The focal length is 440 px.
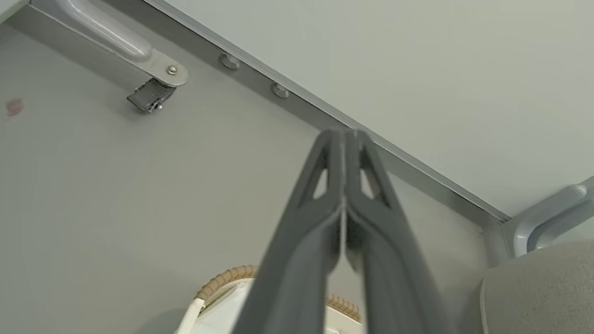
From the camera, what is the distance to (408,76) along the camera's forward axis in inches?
27.30

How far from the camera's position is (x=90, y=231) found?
20.85 inches

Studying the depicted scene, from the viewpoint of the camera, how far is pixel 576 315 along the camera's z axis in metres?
0.522

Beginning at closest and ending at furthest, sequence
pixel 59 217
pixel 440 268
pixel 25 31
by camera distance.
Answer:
pixel 59 217 → pixel 25 31 → pixel 440 268

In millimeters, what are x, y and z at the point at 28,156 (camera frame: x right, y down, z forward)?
(-316, -14, 533)

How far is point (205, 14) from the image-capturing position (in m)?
0.672

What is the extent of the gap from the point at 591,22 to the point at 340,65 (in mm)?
379

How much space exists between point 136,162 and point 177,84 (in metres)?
0.119

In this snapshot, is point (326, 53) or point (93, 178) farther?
point (326, 53)

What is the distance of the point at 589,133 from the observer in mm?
717

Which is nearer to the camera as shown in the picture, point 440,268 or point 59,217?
point 59,217

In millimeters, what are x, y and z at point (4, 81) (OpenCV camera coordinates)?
(-368, -109, 559)

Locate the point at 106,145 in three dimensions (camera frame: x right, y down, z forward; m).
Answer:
(-0.250, -0.031, 0.593)

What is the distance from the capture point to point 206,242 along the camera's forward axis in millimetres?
599

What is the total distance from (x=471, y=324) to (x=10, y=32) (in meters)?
0.784

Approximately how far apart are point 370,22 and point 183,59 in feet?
1.073

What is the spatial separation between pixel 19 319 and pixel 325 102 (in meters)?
0.522

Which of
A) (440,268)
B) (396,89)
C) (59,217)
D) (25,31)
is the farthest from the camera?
(440,268)

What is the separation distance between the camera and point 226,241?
0.616 meters

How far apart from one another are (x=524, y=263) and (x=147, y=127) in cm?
58.9

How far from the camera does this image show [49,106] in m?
0.575

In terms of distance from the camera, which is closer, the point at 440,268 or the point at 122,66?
the point at 122,66

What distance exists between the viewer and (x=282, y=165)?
743 mm
